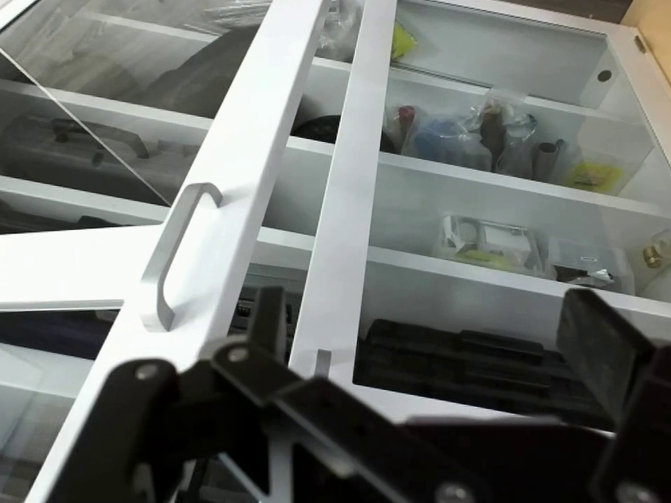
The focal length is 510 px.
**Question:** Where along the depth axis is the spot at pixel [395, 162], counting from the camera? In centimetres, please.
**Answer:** The spot at pixel [395, 162] sits about 82.4 centimetres away.

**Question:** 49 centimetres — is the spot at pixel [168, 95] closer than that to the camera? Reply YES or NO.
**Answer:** NO

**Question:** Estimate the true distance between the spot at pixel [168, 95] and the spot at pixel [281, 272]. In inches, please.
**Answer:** roughly 17.1 inches

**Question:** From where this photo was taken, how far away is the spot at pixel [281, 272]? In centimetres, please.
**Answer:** Roughly 69.4 centimetres.

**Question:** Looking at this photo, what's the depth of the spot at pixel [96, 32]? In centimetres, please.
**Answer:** Its depth is about 98.3 centimetres.

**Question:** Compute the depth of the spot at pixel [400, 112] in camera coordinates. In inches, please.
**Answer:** Its depth is about 40.3 inches.

